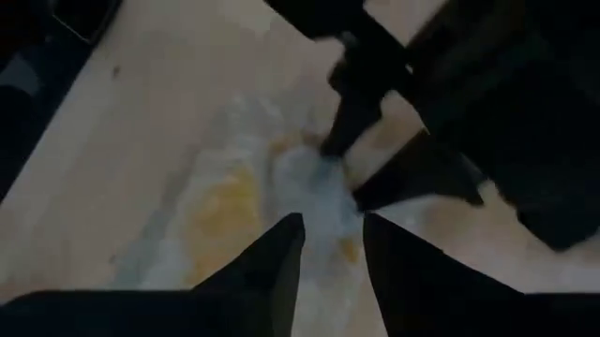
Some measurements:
distance camera the surface at (307, 222)
[millimeters] About 255 mm.
Looking at this photo, what's the depth of the surface at (441, 237)? [millimeters] I'd estimate 271 mm.
Taking 120 mm as the threshold, is the surface at (99, 130) beyond it from the camera? (Y/N) Y.
The surface at (495, 227) is how far from the camera? [millimeters] About 279 mm.
Length of the straight line joining the surface at (344, 246) and the surface at (307, 222)? [millimeters] 37 mm
